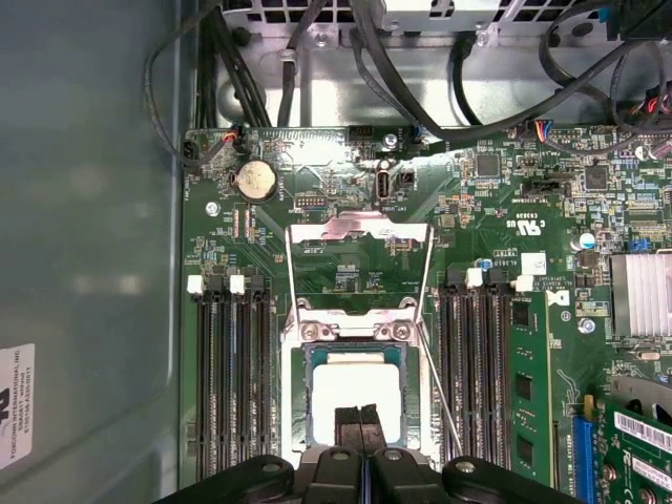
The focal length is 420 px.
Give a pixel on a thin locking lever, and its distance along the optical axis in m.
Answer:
[441, 397], 0.210 m

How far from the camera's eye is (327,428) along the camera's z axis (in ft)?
0.664

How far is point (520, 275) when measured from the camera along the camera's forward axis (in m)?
0.217

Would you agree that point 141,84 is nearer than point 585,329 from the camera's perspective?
Yes

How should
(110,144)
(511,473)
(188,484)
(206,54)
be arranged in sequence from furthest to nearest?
(206,54)
(188,484)
(110,144)
(511,473)

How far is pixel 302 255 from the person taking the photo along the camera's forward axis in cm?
21.8

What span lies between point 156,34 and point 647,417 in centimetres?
27.3

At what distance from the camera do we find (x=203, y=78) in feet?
0.789

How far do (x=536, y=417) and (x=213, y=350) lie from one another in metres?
0.158

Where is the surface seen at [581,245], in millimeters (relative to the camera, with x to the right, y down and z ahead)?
(126, -6, 211)

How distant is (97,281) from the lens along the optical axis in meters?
0.145

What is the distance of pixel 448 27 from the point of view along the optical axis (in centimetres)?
15.2

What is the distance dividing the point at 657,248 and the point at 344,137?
0.577 ft

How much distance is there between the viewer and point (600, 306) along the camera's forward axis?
0.708ft

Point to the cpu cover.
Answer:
(360, 233)

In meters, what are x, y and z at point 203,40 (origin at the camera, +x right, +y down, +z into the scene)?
(-0.076, -0.126, 0.241)

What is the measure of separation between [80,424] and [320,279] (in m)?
0.120

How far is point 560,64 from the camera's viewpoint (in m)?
0.241

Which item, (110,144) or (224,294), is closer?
(110,144)
